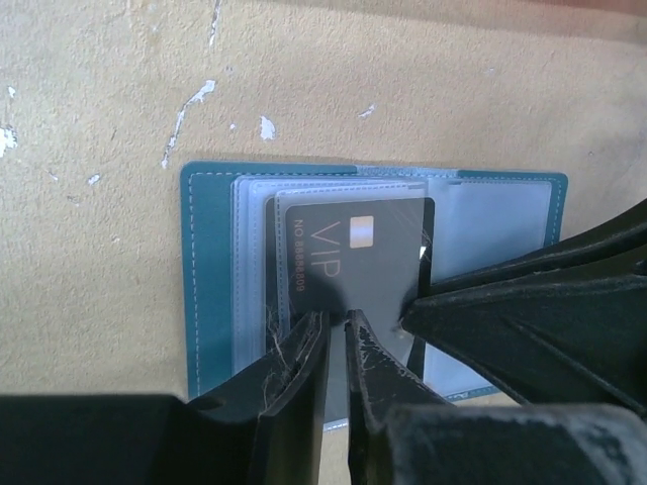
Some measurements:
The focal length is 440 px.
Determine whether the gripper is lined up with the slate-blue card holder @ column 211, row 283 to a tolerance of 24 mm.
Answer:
no
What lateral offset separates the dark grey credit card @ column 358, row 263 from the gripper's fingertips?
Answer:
right 8 mm
